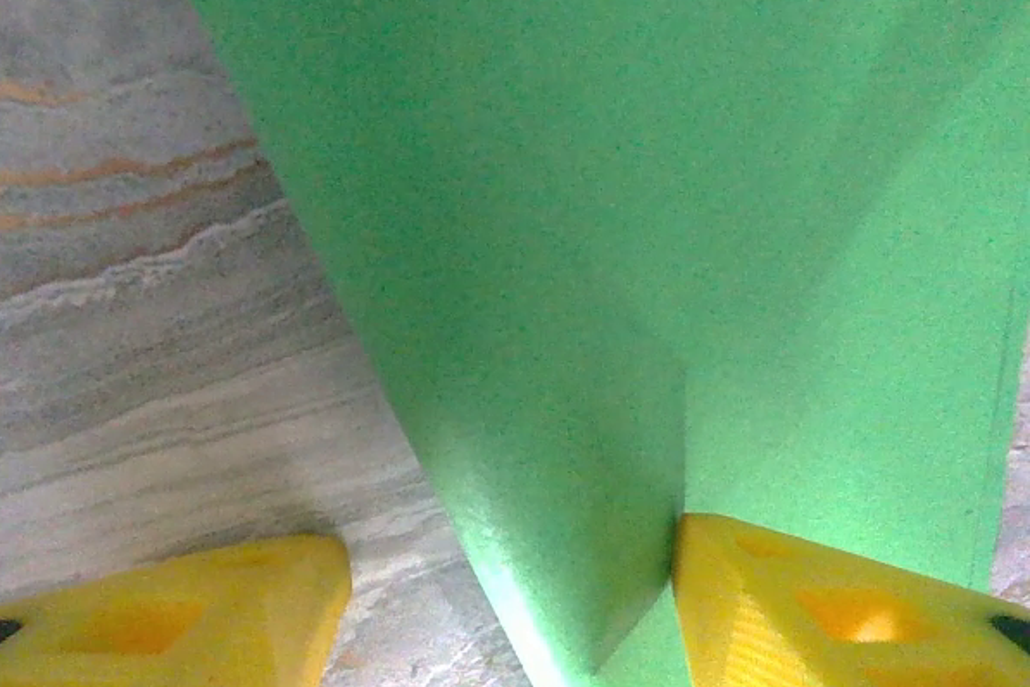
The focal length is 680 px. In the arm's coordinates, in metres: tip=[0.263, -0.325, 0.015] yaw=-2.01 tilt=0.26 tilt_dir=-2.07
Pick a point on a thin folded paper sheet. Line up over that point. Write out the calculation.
Thin folded paper sheet: at (616, 144)
Going straight down, the gripper lands at: (495, 554)
Error right in the picture ≈ 0.012 m
Error up in the picture ≈ 0.057 m
Picture right, in the arm's axes = (cos(yaw), sin(yaw)) = (cos(-2.01), sin(-2.01)) = (-0.425, -0.905)
Picture up, in the arm's axes = (-sin(yaw), cos(yaw)) = (0.905, -0.425)
Move = error right × picture right + error up × picture up = 0.012 × (-0.425, -0.905) + 0.057 × (0.905, -0.425) = (0.046, -0.035) m
Target = tip + move = (0.263, -0.325) + (0.046, -0.035) = (0.309, -0.360) m
Length of the move = √(0.046² + (-0.035)²) = 0.058 m
Lined up before the move (within 0.02 m)? 0.058 ≥ 0.02, so no
